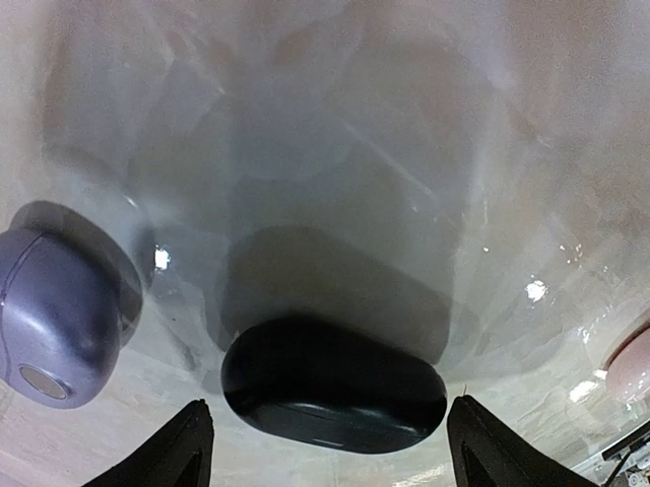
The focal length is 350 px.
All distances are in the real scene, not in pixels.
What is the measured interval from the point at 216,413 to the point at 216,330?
54mm

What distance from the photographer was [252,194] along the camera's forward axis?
0.07 m

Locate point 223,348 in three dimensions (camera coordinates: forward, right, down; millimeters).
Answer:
(96, -30, 31)

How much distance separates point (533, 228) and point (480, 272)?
18 mm

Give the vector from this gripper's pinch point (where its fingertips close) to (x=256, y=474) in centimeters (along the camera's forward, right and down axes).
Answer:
(7.7, -4.2, 8.4)

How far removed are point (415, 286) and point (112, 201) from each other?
75 mm

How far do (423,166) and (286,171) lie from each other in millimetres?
27

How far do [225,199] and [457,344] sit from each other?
79mm

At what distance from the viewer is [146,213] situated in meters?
0.07

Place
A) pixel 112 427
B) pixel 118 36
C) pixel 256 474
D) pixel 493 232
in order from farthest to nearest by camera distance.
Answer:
pixel 256 474, pixel 112 427, pixel 493 232, pixel 118 36

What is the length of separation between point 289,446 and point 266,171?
13.3cm

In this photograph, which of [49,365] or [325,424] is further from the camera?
[325,424]

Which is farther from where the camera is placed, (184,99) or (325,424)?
(325,424)

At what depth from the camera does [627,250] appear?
3.15 inches

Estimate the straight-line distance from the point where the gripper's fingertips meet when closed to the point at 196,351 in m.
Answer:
0.04

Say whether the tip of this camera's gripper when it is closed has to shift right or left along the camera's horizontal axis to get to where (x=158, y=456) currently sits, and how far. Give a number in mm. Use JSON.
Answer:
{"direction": "left", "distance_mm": 39}

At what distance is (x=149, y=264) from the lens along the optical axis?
7.8 centimetres

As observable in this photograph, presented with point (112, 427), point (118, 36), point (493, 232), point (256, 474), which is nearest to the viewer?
point (118, 36)

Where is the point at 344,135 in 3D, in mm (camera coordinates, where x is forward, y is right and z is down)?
(62, 3, -20)

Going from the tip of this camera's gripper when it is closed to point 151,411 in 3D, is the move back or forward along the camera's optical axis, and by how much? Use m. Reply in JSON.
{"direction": "forward", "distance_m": 0.031}

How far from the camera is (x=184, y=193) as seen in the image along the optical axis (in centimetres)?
6.7

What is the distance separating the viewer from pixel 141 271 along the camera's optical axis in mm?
79

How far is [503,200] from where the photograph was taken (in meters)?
0.07

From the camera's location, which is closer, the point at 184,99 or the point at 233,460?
the point at 184,99

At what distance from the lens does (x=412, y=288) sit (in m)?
0.08

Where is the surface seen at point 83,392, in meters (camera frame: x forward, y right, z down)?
(0.069, -0.064, 0.039)

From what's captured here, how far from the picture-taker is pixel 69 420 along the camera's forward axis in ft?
0.47
